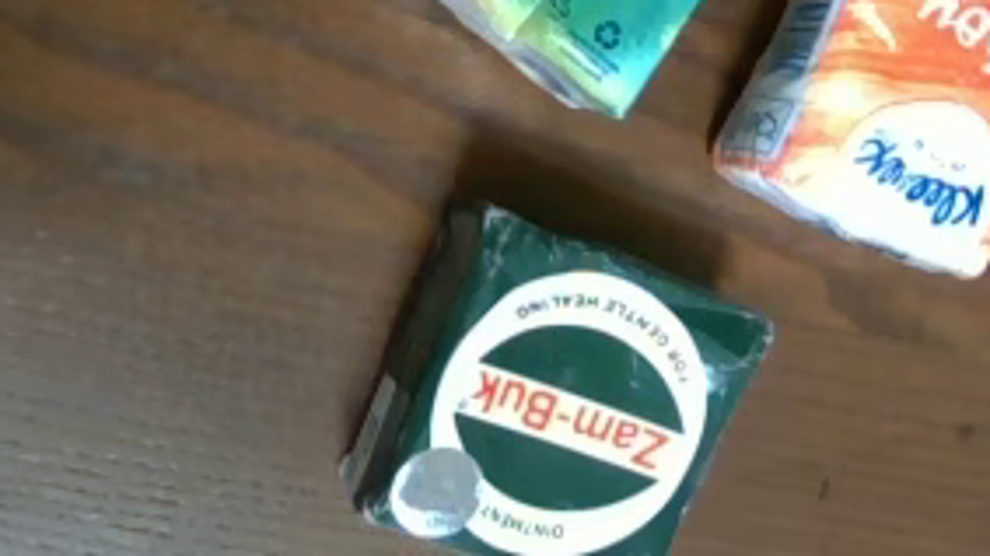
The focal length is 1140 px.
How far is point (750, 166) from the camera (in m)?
0.212
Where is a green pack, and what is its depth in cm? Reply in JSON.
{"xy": [571, 365], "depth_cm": 20.6}
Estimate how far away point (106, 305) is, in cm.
21.1
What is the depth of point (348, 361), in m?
0.225
